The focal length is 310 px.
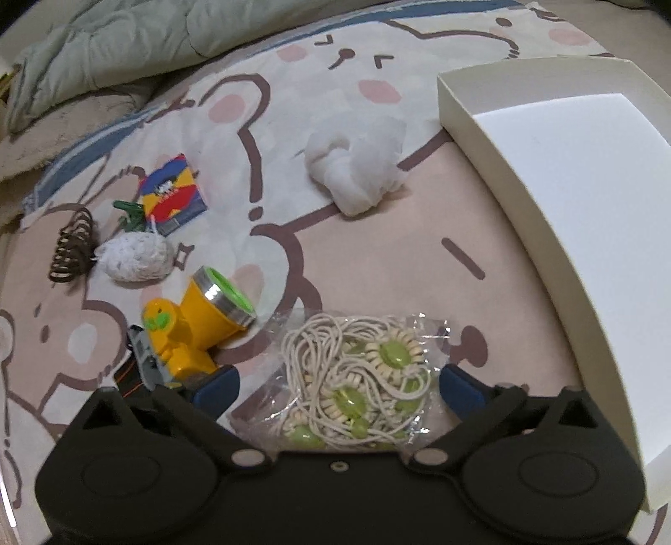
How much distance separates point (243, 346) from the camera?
19.7 cm

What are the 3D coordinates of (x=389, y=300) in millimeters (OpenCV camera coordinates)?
(28, 6, 185)

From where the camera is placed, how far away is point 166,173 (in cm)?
27.3

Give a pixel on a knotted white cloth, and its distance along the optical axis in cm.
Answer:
[357,167], 19.0 cm

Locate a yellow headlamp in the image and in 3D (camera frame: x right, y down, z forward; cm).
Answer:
(196,327), at (-8.7, 2.2, 17.3)

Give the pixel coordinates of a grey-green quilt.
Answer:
(105, 45)

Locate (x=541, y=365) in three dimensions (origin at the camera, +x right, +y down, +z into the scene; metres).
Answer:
(0.115, 0.043, 0.150)

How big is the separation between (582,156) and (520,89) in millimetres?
80

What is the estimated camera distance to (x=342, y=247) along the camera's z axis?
20.5 centimetres

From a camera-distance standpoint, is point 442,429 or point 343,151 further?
point 343,151

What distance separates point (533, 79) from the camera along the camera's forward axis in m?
0.191

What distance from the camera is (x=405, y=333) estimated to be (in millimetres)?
171

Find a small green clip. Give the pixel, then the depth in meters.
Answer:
[129,214], 0.273 meters

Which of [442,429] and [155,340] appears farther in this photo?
[155,340]

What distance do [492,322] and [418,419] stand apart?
7.3 cm

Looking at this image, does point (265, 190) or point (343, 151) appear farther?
point (265, 190)

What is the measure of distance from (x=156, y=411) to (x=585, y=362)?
0.632ft

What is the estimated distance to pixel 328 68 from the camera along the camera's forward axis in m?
0.275

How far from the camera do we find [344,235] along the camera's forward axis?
0.682ft

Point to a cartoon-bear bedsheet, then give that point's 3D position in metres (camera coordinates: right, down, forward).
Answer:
(377,260), at (0.022, -0.019, 0.195)

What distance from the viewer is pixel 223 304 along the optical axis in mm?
175

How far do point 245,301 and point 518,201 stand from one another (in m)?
0.182
